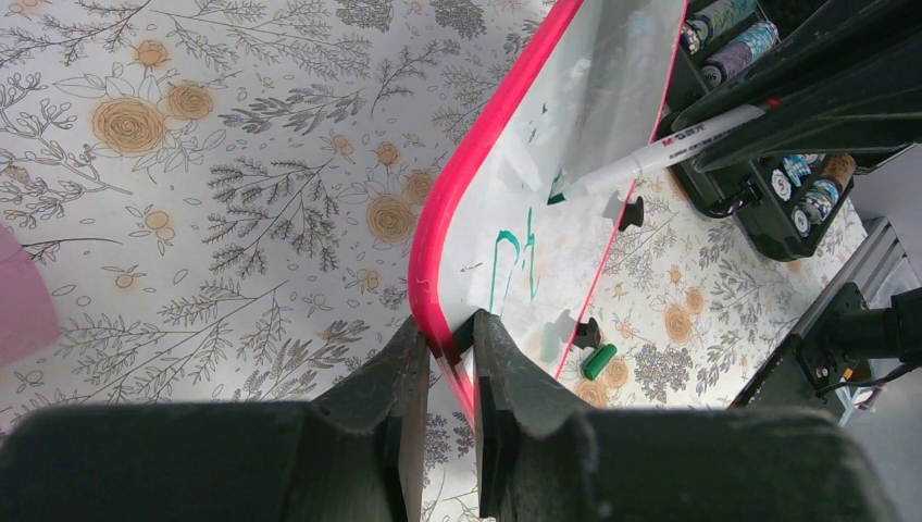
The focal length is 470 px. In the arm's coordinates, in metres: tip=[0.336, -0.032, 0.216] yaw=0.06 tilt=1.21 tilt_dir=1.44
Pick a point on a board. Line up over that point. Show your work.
Board: at (507, 255)
Going straight down, the gripper lands at: (332, 368)
Offset right in the picture: about 0.015 m
Offset up in the picture: about 0.023 m
Picture right, in the arm's axes = (cos(yaw), sin(yaw)) = (cos(0.06), sin(0.06)) = (0.998, 0.060)
Picture up, in the arm's axes = (-sin(yaw), cos(yaw)) = (-0.060, 0.998)
Move = offset right * picture right + offset up * picture up = 0.015 * (0.998, 0.060) + 0.023 * (-0.060, 0.998) = (0.014, 0.024) m
Target = tip + move = (0.336, -0.032) + (0.014, 0.024) = (0.350, -0.008) m
Length of the move = sqrt(0.014^2 + 0.024^2) = 0.028 m
Lined up to begin with (within 0.02 m)? 0.028 >= 0.02, so no
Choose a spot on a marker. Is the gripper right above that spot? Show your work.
Marker: at (683, 146)
Going straight down, the gripper lands at: (332, 368)
Offset right in the picture: about 0.072 m
Offset up in the picture: about 0.064 m
Picture right, in the arm's axes = (cos(yaw), sin(yaw)) = (cos(0.06), sin(0.06)) = (0.998, 0.060)
Picture up, in the arm's axes = (-sin(yaw), cos(yaw)) = (-0.060, 0.998)
Move = offset right * picture right + offset up * picture up = 0.072 * (0.998, 0.060) + 0.064 * (-0.060, 0.998) = (0.068, 0.068) m
Target = tip + move = (0.336, -0.032) + (0.068, 0.068) = (0.404, 0.036) m
Length of the move = sqrt(0.068^2 + 0.068^2) = 0.096 m
Lined up (within 0.02 m)? 0.096 >= 0.02, so no
